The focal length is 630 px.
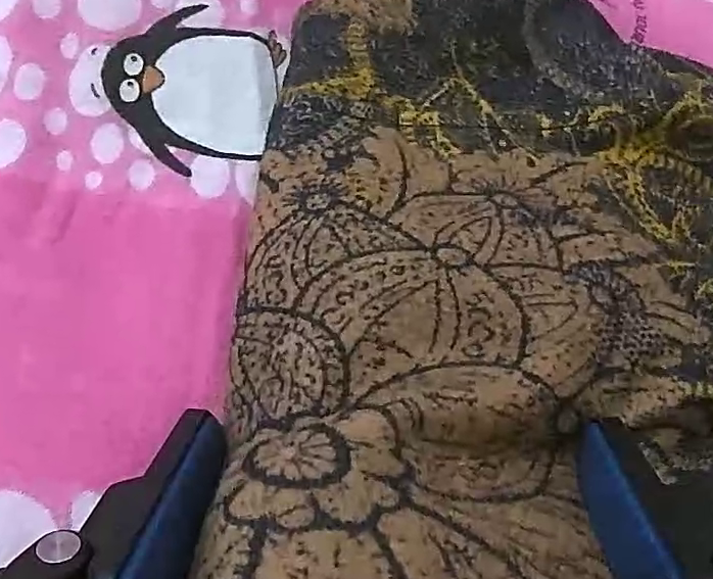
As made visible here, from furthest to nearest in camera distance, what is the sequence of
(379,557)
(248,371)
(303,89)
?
(303,89) > (248,371) > (379,557)

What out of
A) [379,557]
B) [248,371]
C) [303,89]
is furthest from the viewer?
[303,89]

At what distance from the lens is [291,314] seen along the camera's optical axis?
11.5 cm

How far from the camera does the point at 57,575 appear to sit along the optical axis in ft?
0.230

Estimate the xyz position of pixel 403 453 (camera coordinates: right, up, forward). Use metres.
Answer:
(0.007, -0.026, 0.097)

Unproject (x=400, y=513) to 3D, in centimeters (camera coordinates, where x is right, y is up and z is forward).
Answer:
(0.6, -3.4, 9.1)

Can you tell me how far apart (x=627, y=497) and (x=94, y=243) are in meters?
0.118

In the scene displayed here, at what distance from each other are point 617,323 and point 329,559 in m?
0.072

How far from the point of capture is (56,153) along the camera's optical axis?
0.143 metres

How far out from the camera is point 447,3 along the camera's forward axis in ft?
0.505

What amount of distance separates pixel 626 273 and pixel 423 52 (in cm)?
7.3

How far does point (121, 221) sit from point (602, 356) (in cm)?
10.7

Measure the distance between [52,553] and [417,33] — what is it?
0.454ft

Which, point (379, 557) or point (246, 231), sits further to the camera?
point (246, 231)

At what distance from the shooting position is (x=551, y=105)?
0.147 m

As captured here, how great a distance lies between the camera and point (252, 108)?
0.514ft

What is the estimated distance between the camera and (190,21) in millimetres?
161

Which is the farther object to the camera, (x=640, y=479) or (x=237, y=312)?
(x=237, y=312)

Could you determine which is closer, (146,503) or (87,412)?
(146,503)

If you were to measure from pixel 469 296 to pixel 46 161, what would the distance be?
106 millimetres

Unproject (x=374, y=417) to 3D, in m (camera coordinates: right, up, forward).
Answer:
(0.003, -0.020, 0.100)

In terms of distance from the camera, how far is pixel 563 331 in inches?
4.49

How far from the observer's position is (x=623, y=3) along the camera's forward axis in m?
0.194
